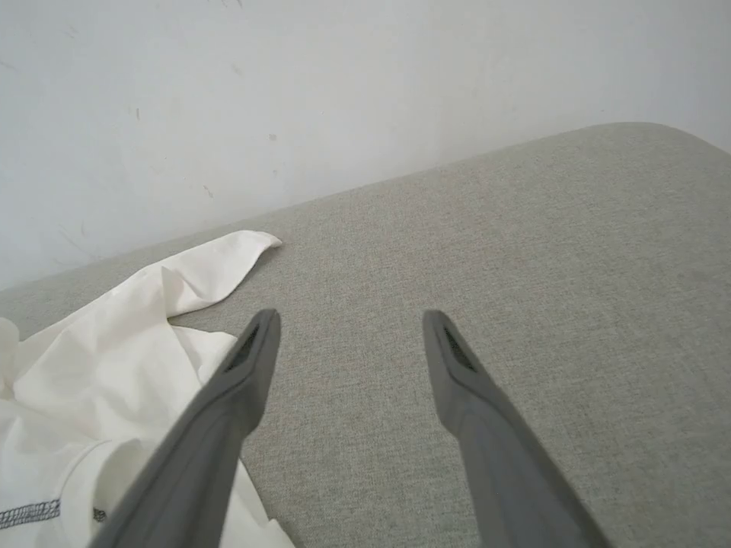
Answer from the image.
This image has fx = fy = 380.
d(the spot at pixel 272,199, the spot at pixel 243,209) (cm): 5.0
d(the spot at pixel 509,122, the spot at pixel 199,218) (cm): 47.8
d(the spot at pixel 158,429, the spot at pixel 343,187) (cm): 41.7
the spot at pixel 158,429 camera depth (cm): 21.8
